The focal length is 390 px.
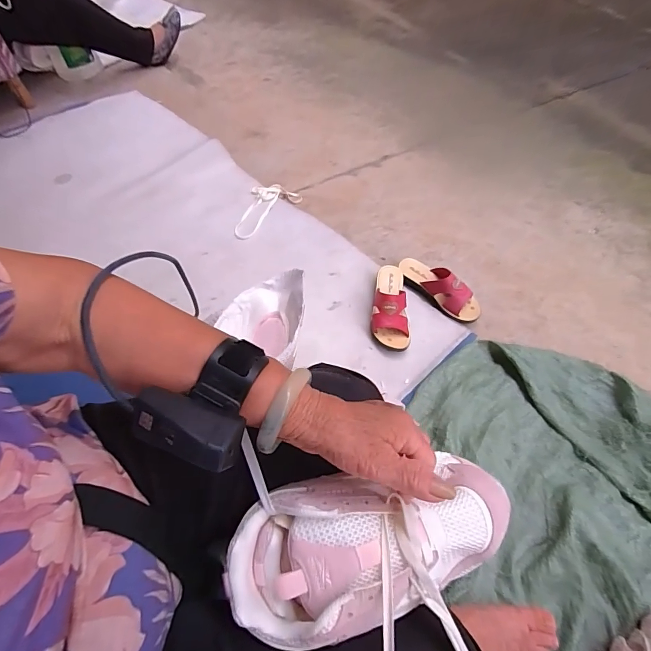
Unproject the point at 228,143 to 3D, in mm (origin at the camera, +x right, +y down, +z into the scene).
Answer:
(-341, -638, 1351)

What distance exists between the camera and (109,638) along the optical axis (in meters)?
0.242

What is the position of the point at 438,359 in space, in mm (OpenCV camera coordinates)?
(254, 75, 863)

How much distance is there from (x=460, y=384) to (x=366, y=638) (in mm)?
605

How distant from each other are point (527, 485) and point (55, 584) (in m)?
0.749

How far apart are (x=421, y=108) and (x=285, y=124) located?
521 mm

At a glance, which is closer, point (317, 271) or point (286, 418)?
point (286, 418)

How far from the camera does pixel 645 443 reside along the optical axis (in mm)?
744

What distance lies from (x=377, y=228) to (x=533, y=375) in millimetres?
560

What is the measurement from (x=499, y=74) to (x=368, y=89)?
639 mm

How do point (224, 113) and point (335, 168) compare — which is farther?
point (224, 113)

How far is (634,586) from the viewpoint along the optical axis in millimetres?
620

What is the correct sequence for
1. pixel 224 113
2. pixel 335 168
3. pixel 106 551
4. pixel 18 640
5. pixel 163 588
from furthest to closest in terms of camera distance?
pixel 224 113
pixel 335 168
pixel 163 588
pixel 106 551
pixel 18 640

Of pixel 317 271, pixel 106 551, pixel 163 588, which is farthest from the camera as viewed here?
pixel 317 271

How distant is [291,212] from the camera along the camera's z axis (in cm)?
114.4

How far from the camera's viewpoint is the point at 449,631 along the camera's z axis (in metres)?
0.269

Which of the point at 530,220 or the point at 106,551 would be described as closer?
the point at 106,551

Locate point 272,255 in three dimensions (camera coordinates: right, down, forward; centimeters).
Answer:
(-14.2, -19.0, 104.0)

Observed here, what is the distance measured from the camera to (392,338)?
878 millimetres

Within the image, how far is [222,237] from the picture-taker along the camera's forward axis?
107.9 centimetres

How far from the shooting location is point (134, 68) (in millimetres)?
1582

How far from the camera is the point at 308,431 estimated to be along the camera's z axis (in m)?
0.265

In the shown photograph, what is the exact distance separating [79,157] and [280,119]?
0.710 m
